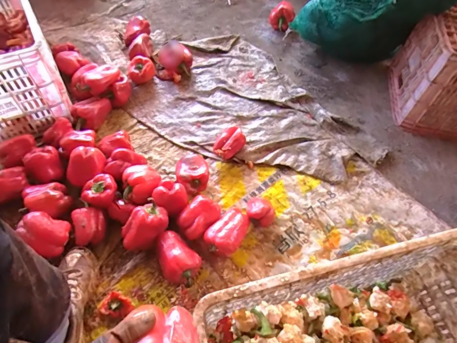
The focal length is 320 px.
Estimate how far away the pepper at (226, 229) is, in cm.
82.3
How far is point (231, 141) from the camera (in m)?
0.94
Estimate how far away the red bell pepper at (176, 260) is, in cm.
77.9
